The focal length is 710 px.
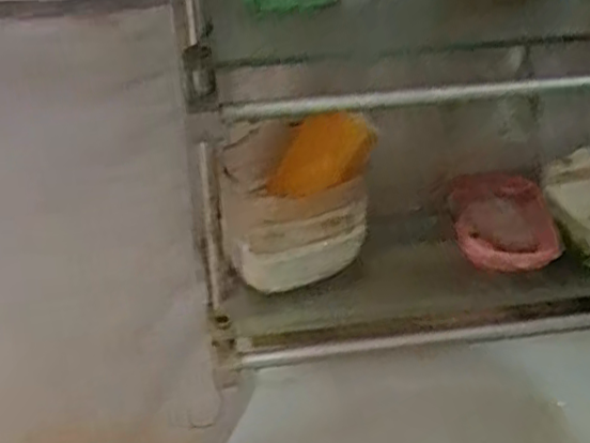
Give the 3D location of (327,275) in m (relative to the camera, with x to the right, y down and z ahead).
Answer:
(0.026, 0.044, 0.572)

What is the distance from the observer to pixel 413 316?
58.0cm

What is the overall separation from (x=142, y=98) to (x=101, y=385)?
31.7cm

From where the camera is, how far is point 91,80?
498 millimetres

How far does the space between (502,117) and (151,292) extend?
0.356 m

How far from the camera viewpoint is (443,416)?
22.52 inches

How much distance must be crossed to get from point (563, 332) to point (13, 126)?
0.499 metres

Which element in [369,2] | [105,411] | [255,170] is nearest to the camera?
[369,2]

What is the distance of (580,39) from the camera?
54.2cm

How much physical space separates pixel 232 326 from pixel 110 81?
203 mm

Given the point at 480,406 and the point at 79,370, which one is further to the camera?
the point at 79,370

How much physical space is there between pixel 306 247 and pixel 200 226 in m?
0.092

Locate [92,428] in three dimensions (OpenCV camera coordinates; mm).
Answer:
(-218, 223, 754)

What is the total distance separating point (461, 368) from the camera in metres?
0.584

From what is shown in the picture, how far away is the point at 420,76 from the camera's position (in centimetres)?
55.5

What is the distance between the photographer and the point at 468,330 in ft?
1.933

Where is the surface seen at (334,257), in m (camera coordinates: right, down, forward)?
(0.031, 0.029, 0.566)

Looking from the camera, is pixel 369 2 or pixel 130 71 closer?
pixel 130 71

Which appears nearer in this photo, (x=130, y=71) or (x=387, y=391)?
(x=130, y=71)

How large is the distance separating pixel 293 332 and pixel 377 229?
0.142 m

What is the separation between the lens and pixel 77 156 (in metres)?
0.585

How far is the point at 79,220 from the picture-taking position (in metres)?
0.638

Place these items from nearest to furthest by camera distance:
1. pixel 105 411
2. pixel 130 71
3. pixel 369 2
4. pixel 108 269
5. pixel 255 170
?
pixel 130 71 → pixel 369 2 → pixel 255 170 → pixel 108 269 → pixel 105 411
